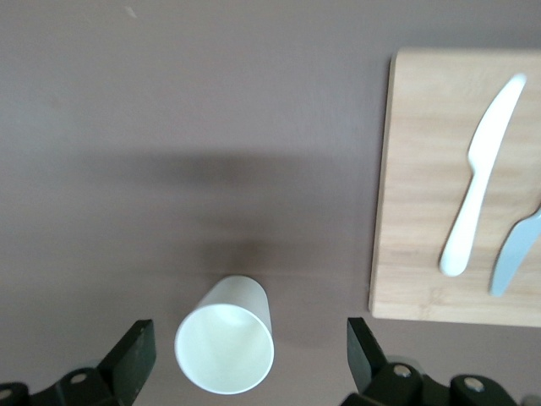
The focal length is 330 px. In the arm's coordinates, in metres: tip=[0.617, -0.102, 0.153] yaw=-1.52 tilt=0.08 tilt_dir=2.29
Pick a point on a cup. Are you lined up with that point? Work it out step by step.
Cup: pixel (232, 361)
Going straight down, the gripper lands at: (269, 241)
Offset right in the image ≈ -0.030 m
Offset up in the image ≈ -0.092 m
Image right, in the arm's axes = (cos(yaw), sin(yaw)) = (cos(-1.52), sin(-1.52)) = (0.051, -0.999)
Image up, in the arm's axes = (-sin(yaw), cos(yaw)) = (0.999, 0.051)
Move = offset right · image right + offset up · image up = -0.030 · (0.051, -0.999) + (-0.092) · (0.999, 0.051) = (-0.093, 0.025) m
Target = tip + move = (0.617, -0.102) + (-0.093, 0.025) = (0.524, -0.077) m
Distance to move = √((-0.093)² + 0.025²) = 0.096 m
Lined up (within 0.02 m)? 0.096 ≥ 0.02, so no
